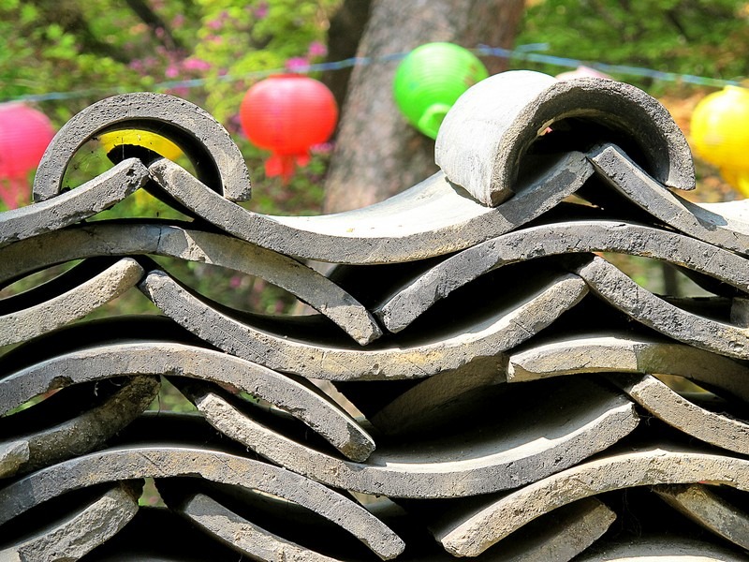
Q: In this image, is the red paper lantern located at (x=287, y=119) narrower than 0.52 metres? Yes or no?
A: yes
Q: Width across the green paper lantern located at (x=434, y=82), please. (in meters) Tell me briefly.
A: Looks like 0.25 metres.
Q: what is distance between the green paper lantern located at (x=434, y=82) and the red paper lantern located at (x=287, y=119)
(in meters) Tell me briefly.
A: Around 0.57 metres.
